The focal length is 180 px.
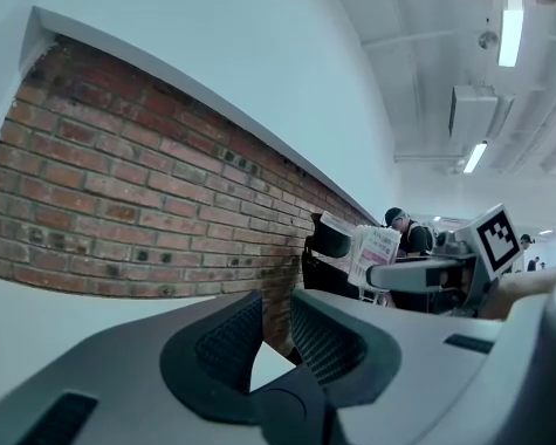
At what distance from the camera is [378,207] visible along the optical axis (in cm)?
211.9

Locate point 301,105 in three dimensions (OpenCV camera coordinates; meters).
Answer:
(0.108, -0.518, 0.686)

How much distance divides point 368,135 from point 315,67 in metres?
1.02

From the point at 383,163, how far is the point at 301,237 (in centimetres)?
183.2

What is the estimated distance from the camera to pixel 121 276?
0.43 metres

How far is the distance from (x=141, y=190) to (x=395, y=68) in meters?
2.62

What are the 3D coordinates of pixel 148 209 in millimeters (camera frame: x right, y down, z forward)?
(-395, -33, 464)

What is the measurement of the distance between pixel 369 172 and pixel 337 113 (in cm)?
87.0

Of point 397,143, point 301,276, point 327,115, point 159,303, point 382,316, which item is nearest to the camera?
point 382,316

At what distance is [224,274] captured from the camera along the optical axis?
71.6 cm

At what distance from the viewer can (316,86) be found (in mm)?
749

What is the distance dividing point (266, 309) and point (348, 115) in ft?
4.53

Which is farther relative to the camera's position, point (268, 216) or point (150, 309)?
point (268, 216)

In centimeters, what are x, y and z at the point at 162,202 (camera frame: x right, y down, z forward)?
(-36.4, -5.8, 49.2)

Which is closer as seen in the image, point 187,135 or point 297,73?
point 187,135

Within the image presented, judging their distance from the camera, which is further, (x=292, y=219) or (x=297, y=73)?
(x=292, y=219)

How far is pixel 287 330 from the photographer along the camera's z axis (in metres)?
1.18

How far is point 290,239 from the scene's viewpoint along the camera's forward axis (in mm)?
1021

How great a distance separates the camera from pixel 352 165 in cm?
123.6

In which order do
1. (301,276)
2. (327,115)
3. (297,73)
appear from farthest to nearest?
(301,276) → (327,115) → (297,73)

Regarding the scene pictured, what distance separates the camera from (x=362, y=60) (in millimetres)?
1254

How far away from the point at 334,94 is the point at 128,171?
112.5cm

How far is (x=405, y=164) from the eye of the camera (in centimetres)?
339.6
